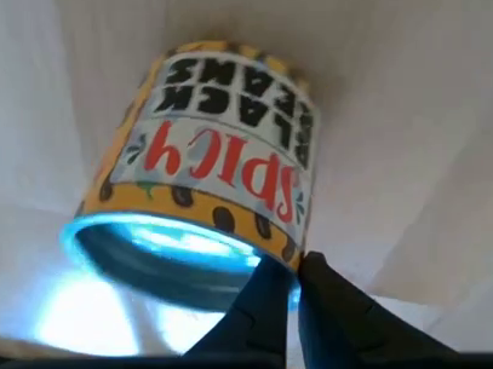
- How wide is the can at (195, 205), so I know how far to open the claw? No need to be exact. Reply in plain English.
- A gripper closing on the can at (195, 205) needs an opening of about 56 millimeters.
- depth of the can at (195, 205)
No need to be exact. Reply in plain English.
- The range from the camera to the can at (195, 205) is 84 millimeters.
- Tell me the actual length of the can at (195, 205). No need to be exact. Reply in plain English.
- The longest measurement of the can at (195, 205) is around 83 millimeters.
